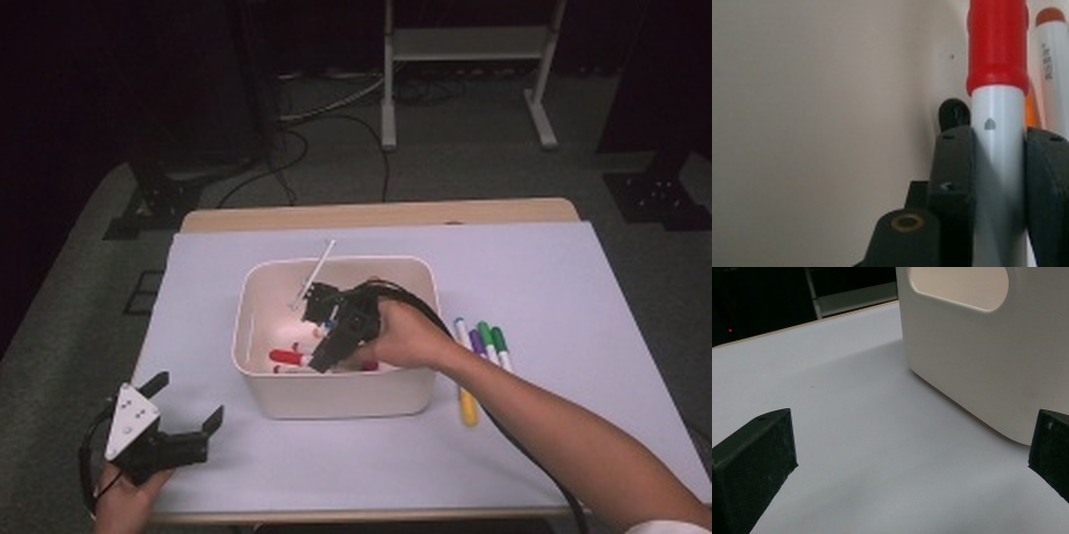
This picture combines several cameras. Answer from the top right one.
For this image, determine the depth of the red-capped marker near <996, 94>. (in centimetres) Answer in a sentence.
The camera is separated from the red-capped marker near <996, 94> by 9.9 cm.
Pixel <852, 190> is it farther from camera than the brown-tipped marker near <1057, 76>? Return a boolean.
false
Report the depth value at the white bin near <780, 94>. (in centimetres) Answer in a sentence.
In this image, the depth of the white bin near <780, 94> is roughly 9.6 cm.
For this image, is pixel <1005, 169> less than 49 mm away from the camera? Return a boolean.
false
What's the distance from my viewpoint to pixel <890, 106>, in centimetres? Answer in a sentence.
Pixel <890, 106> appears at a camera distance of 15.8 cm.
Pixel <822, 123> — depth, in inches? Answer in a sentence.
Pixel <822, 123> appears at a camera distance of 4.3 in.
